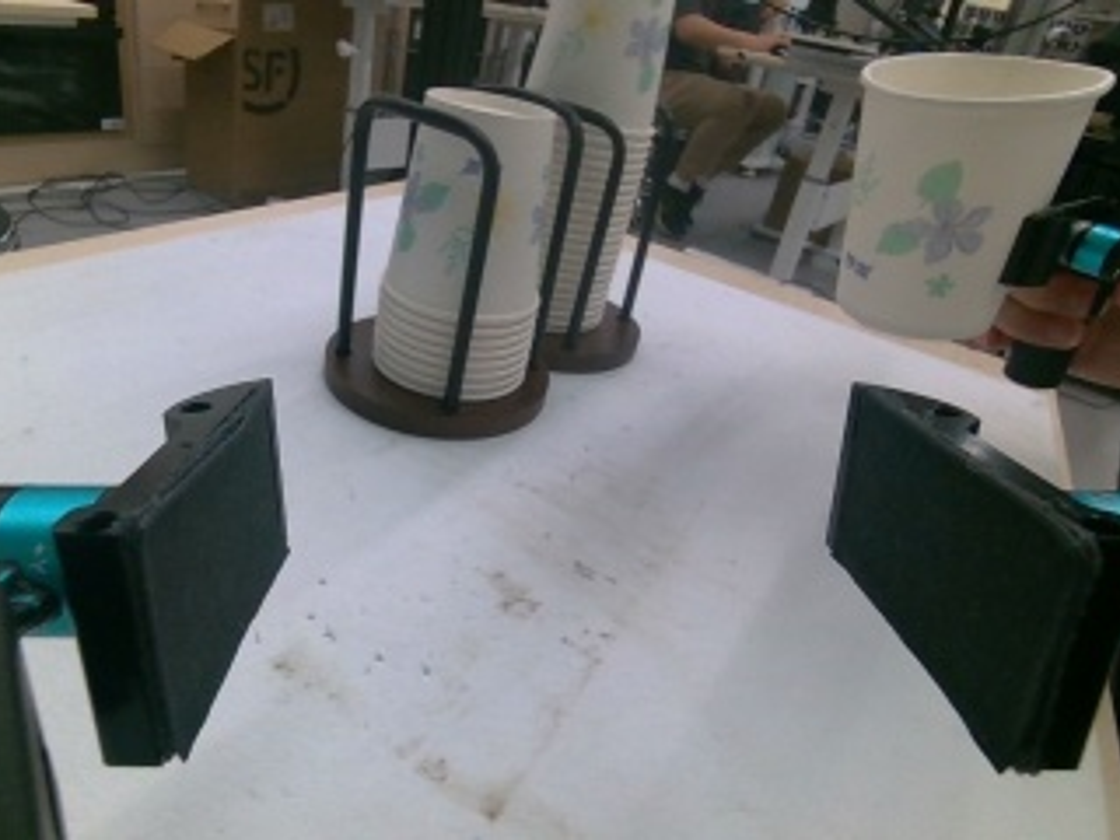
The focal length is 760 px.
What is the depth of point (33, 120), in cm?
244.3
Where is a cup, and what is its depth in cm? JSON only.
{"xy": [971, 117], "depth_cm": 22.0}
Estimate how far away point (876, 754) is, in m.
0.219
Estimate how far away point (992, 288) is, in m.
0.249
